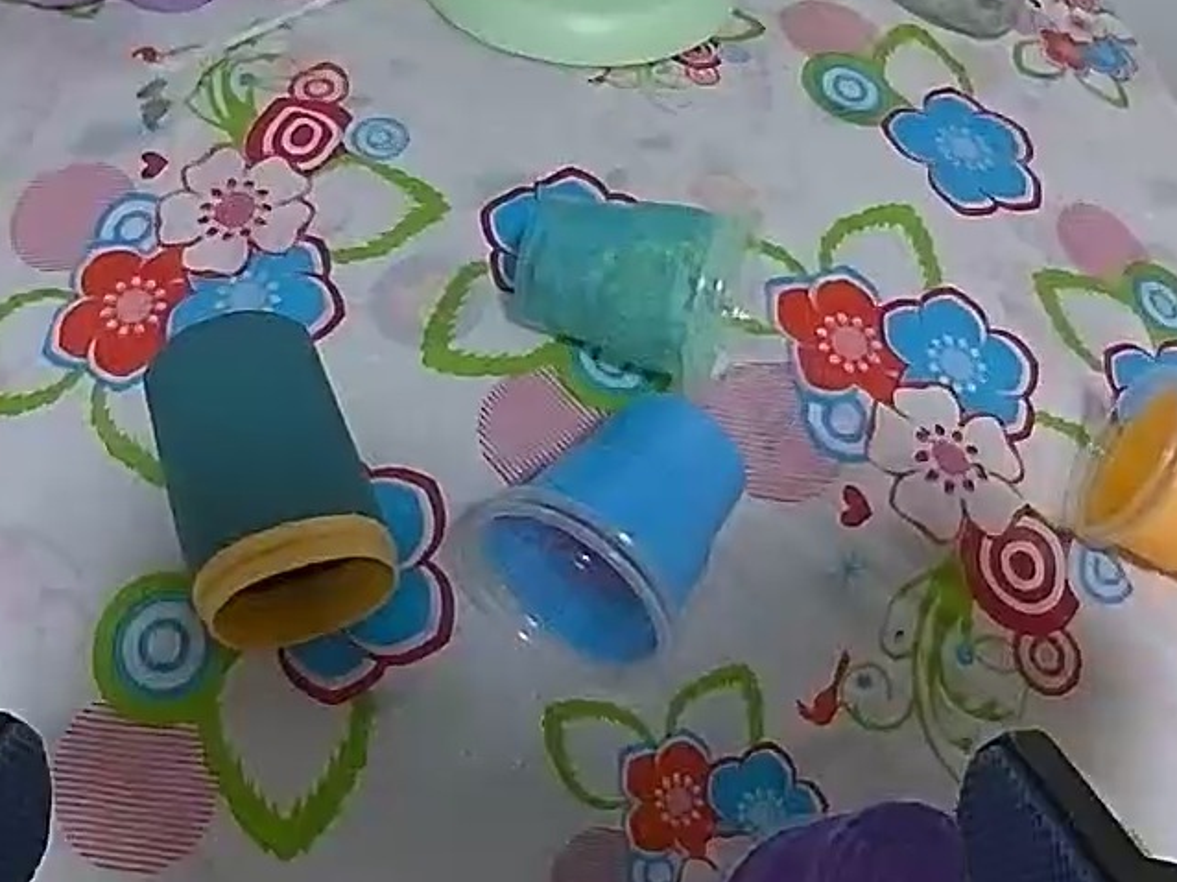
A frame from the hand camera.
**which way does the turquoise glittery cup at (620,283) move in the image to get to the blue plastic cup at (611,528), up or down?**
down

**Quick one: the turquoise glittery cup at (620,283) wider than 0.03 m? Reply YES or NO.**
YES

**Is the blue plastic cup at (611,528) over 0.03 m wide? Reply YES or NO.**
YES

